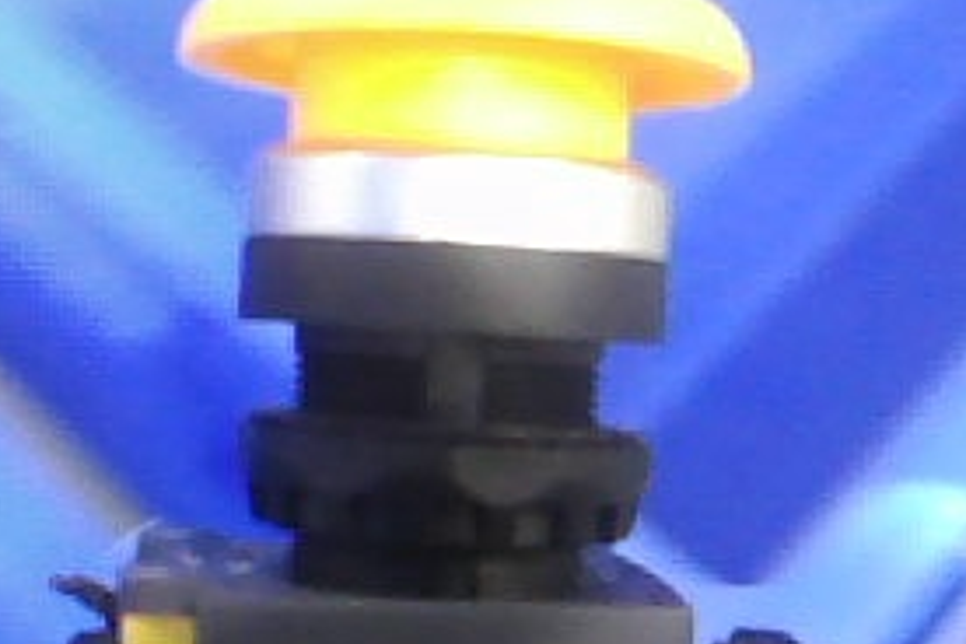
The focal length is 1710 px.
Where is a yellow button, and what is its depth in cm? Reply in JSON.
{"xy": [400, 50], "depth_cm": 11.1}
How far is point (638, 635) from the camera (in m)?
0.111
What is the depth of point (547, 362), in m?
0.114
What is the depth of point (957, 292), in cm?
47.1
